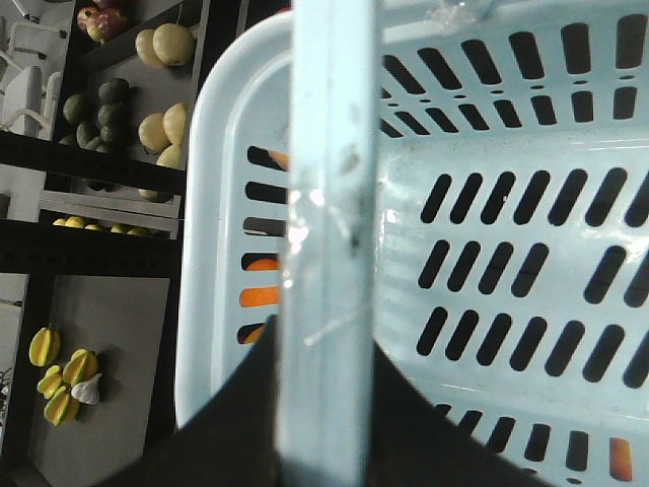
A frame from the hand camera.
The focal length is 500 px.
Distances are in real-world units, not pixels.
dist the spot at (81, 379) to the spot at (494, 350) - 110.7 centimetres
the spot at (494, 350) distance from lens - 28.6 centimetres
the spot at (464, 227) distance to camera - 29.8 centimetres
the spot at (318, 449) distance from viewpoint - 7.2 centimetres
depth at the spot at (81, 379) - 115.1 centimetres
